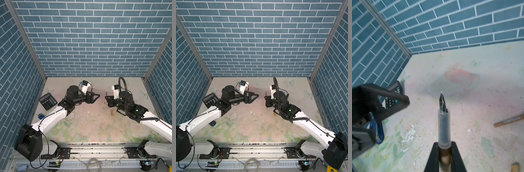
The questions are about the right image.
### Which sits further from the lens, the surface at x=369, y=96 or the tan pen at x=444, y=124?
The more distant is the surface at x=369, y=96.

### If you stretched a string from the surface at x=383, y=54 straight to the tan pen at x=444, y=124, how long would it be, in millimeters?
I get 747 mm.

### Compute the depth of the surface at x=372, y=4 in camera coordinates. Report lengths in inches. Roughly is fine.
Somewhere near 24 in.

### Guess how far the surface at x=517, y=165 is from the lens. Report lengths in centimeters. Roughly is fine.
22 cm, roughly.

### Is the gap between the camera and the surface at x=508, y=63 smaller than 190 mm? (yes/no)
No.

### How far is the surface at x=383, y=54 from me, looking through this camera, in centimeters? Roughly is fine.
Somewhere near 69 cm.

